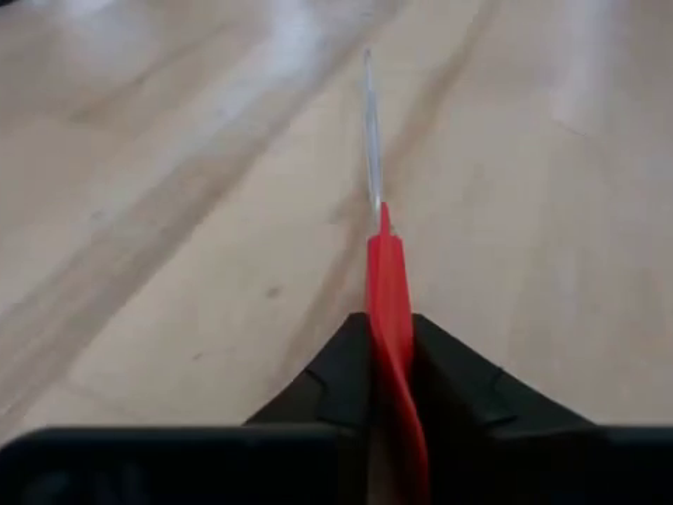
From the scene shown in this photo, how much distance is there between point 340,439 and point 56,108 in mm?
185

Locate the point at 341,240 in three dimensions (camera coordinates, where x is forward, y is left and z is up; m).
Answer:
(0.134, -0.001, 0.003)

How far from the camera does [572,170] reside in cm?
16.3

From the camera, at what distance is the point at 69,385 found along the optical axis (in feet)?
0.334

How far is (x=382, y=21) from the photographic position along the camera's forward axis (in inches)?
9.43

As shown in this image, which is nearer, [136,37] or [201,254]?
[201,254]

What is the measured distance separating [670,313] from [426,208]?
7.3 cm

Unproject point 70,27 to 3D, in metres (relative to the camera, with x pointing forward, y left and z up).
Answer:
(0.218, 0.127, 0.108)

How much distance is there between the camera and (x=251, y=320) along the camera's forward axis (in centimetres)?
11.5

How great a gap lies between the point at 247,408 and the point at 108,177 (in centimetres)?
9.4

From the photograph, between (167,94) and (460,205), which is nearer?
(460,205)

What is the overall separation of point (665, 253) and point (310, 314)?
11.0 cm

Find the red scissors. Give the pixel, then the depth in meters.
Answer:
(390, 303), 0.103 meters

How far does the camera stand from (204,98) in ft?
0.596

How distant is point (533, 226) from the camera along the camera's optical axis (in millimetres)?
142

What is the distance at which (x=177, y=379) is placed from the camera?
0.340 ft

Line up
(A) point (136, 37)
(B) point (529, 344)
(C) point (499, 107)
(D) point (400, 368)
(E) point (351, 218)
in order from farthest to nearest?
(A) point (136, 37) → (C) point (499, 107) → (E) point (351, 218) → (B) point (529, 344) → (D) point (400, 368)

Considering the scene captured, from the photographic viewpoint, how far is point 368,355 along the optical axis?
0.082 meters
